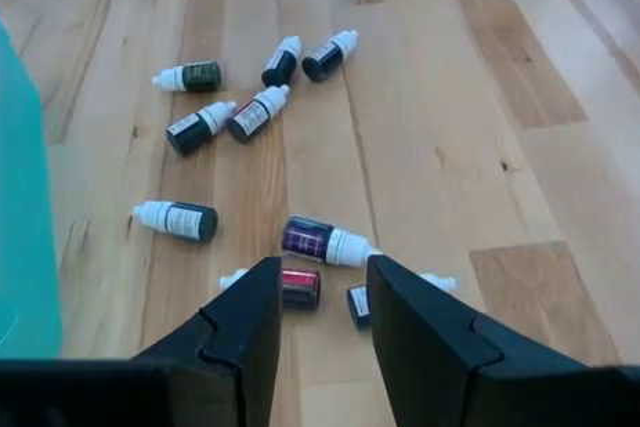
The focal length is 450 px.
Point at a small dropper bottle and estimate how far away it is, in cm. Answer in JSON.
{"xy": [192, 131], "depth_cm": 27.8}
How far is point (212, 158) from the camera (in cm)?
28.3
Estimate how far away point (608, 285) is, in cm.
20.1
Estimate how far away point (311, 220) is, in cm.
22.5
